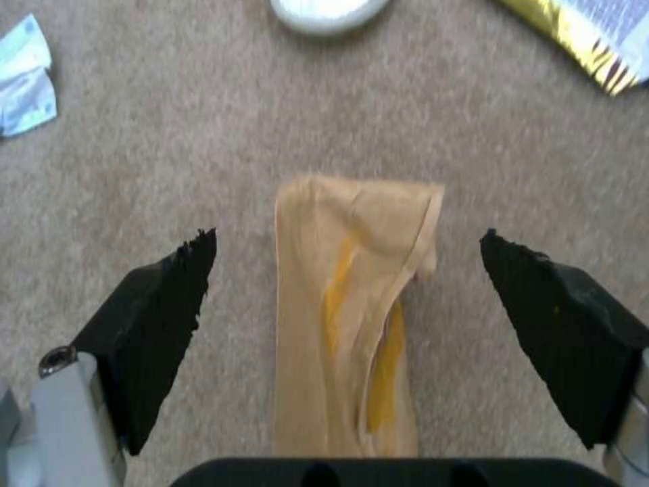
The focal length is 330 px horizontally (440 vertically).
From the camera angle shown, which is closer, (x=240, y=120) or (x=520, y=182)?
(x=520, y=182)

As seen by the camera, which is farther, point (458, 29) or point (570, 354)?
point (458, 29)

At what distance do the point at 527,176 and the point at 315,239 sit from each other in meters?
0.15

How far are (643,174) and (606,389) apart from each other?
0.18 m

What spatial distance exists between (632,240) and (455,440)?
133 millimetres

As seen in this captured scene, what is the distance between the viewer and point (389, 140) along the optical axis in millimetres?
232

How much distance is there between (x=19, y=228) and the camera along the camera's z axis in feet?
0.87

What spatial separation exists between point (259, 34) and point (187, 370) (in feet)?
0.70

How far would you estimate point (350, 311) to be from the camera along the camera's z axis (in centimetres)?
15.4

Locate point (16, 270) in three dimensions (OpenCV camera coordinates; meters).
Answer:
(-0.239, 0.015, 0.252)

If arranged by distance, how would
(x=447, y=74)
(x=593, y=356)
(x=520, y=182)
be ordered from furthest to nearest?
(x=447, y=74) → (x=520, y=182) → (x=593, y=356)

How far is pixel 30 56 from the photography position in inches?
12.07

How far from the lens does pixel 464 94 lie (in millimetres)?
232

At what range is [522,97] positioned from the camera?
223 millimetres

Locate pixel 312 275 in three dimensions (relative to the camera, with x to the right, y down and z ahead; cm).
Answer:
(-0.6, 1.1, 15.0)

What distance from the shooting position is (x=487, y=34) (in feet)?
0.80

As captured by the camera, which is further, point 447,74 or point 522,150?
point 447,74

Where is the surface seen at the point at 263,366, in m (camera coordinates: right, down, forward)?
(-0.037, 0.056, 0.200)

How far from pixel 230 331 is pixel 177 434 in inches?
2.14

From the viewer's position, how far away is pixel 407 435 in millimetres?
174

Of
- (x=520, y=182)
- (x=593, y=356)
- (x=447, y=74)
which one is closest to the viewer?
(x=593, y=356)

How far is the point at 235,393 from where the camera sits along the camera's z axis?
7.78 inches

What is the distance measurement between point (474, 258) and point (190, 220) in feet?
0.64
